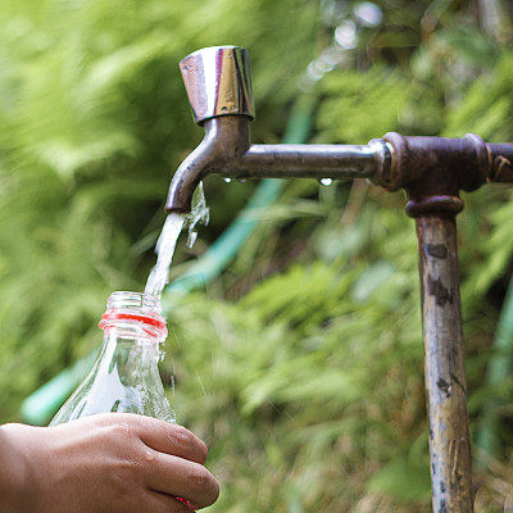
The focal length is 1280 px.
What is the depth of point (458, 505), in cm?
57.3
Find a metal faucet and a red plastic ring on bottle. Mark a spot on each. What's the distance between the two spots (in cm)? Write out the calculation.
Metal faucet: pixel (234, 132), depth ≈ 56.4 cm
Red plastic ring on bottle: pixel (136, 317), depth ≈ 57.0 cm
Offset across the image ≈ 9.2 cm
Depth offset = 57.0 − 56.4 = 0.6 cm
Distance = √(offset across the image² + depth offset²) = √(9.2² + 0.6²) = 9.2 cm
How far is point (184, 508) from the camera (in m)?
0.52
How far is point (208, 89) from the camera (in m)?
0.56
